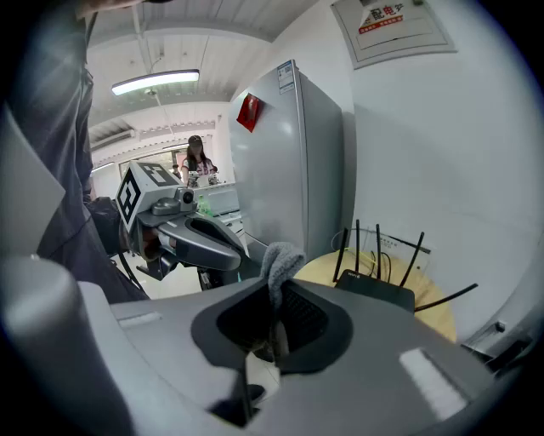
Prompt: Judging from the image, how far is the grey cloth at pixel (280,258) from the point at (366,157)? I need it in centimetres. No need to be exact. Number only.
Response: 63

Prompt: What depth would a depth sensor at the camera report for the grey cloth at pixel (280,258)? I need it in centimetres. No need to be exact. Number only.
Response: 10

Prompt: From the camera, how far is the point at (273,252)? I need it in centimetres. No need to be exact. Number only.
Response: 11

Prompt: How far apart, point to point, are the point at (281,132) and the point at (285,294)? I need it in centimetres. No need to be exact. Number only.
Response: 52

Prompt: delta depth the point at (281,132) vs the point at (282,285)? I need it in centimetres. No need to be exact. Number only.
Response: 35

